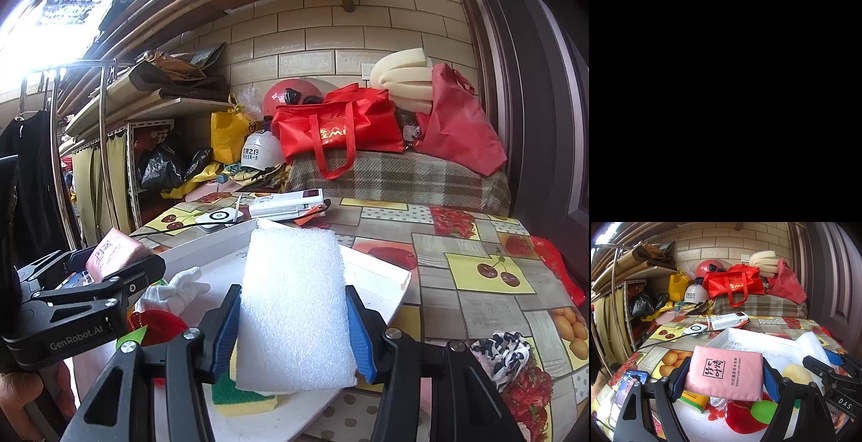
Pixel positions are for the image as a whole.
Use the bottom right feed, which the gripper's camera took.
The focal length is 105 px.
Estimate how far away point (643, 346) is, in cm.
26.9
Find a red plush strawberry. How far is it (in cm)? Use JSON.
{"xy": [743, 420], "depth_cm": 8.6}
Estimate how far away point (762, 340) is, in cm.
29.7
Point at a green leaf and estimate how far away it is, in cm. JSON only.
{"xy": [764, 410], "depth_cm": 8.5}
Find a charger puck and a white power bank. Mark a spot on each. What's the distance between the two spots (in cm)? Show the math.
Charger puck: at (696, 328), depth: about 38.3 cm
White power bank: at (728, 321), depth: about 40.7 cm
Offset across the image: about 12.5 cm
Depth offset = 40.7 - 38.3 = 2.4 cm
Distance = sqrt(offset across the image^2 + depth offset^2) = sqrt(12.5^2 + 2.4^2) = 12.7 cm
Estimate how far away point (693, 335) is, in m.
0.34
